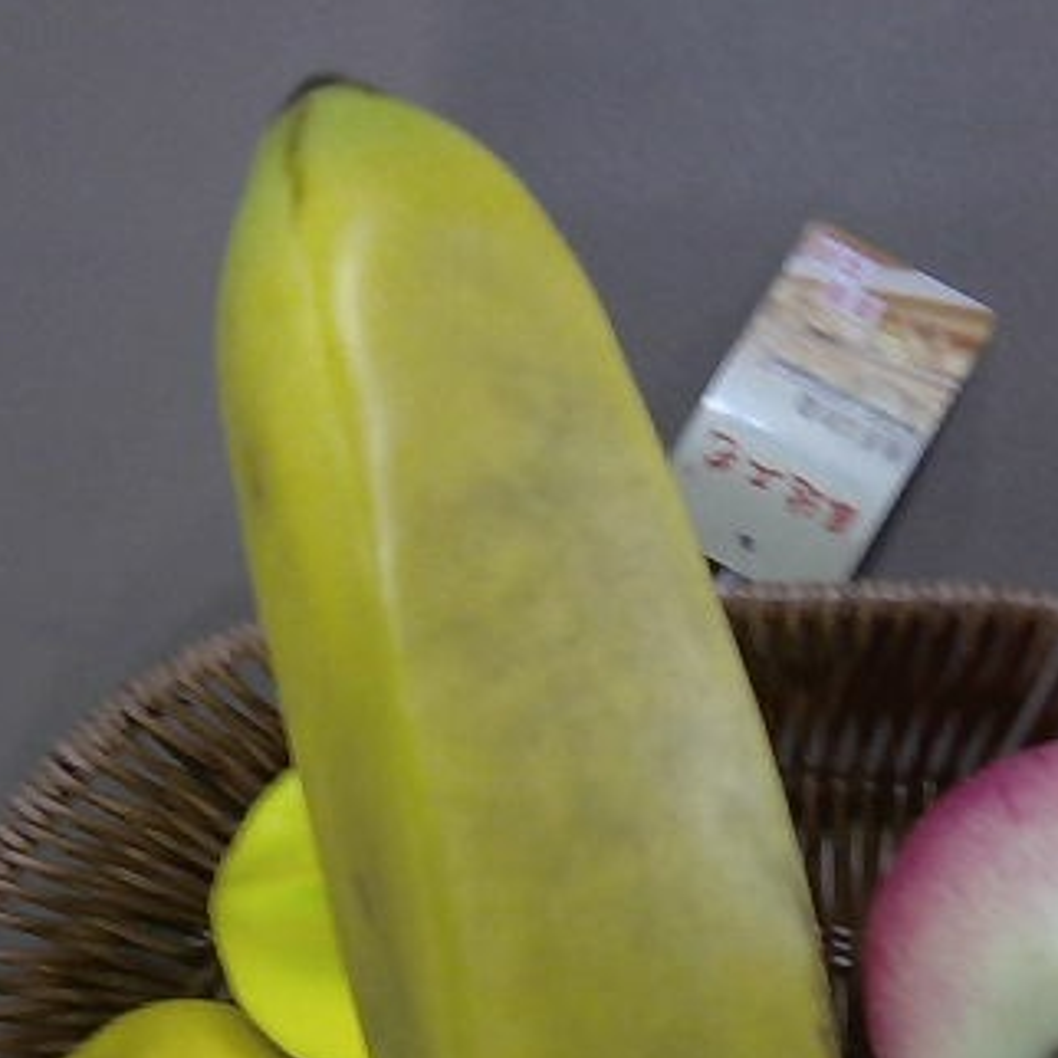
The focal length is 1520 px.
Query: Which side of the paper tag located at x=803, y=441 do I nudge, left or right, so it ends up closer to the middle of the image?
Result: right
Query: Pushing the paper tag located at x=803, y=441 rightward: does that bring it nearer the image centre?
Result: no
